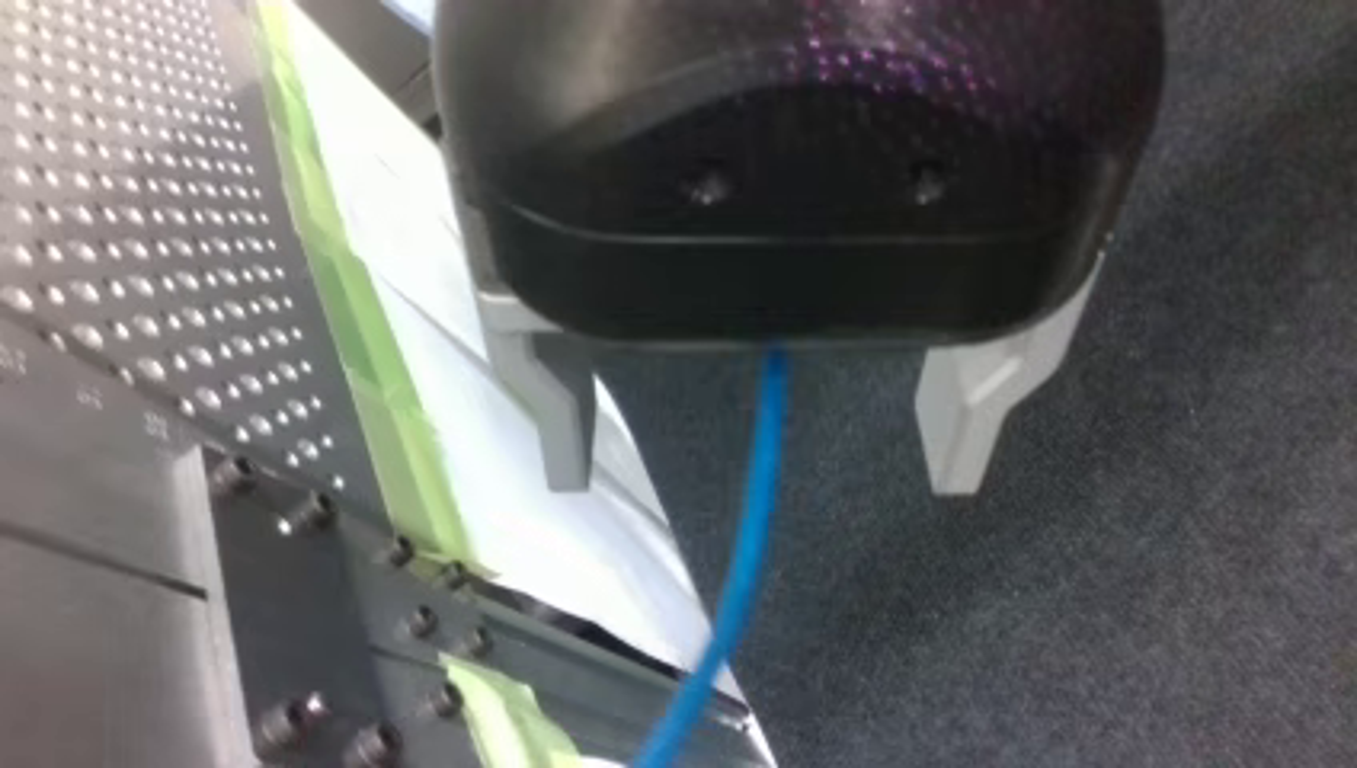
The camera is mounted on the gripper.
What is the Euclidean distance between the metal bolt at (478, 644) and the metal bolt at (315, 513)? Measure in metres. about 0.076 m
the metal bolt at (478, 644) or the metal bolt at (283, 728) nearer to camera the metal bolt at (283, 728)
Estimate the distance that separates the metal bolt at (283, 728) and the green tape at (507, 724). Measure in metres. about 0.100 m
